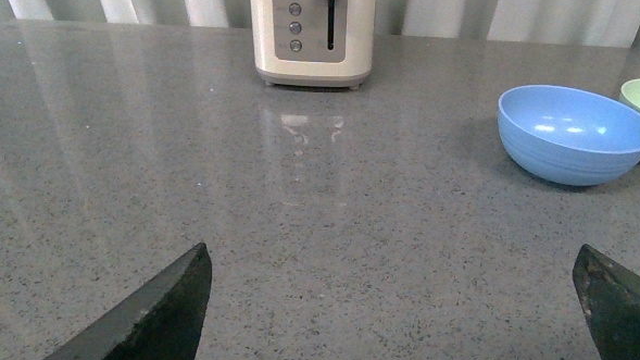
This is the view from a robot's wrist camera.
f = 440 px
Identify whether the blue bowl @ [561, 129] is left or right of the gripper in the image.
Easy: right.
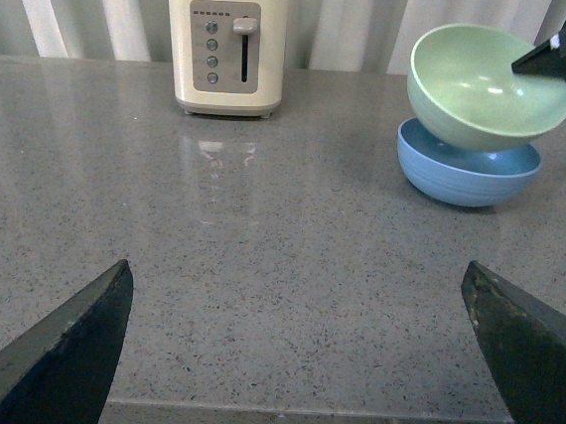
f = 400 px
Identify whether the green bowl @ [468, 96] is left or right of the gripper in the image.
Easy: right.
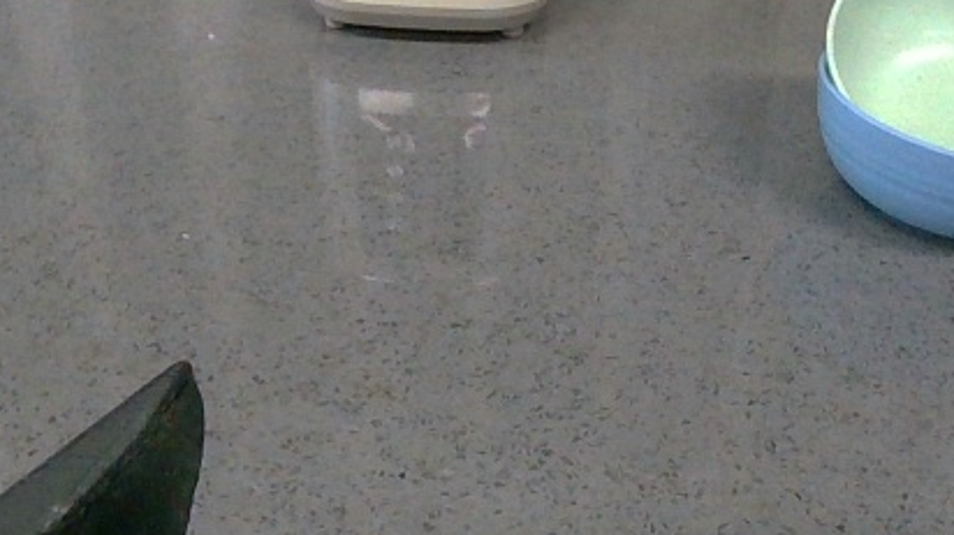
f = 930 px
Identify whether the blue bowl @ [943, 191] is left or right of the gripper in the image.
Easy: right.
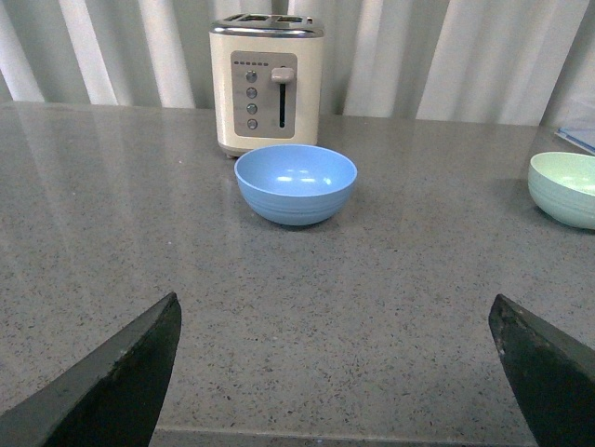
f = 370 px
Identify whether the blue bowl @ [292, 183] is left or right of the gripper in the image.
Easy: left.
